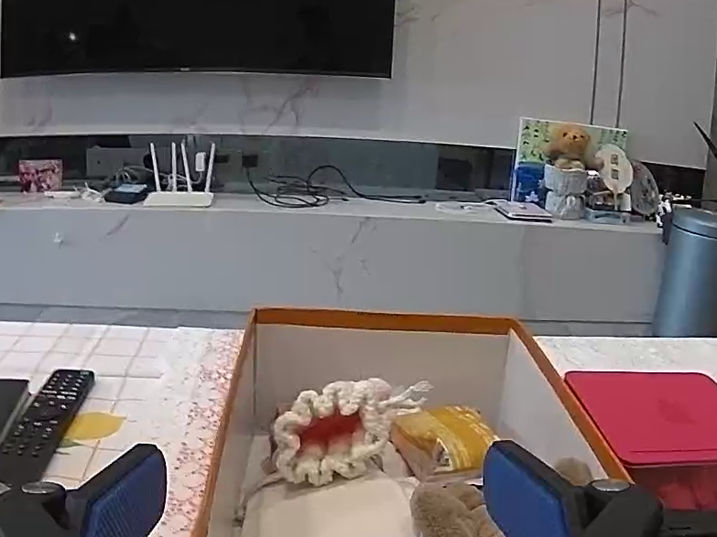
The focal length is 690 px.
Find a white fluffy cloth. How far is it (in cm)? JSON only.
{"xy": [353, 455], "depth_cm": 41.4}
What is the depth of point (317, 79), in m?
2.04
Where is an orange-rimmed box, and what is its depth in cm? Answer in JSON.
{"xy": [485, 364], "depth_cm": 54.9}
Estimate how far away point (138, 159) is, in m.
2.09
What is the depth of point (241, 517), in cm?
42.3
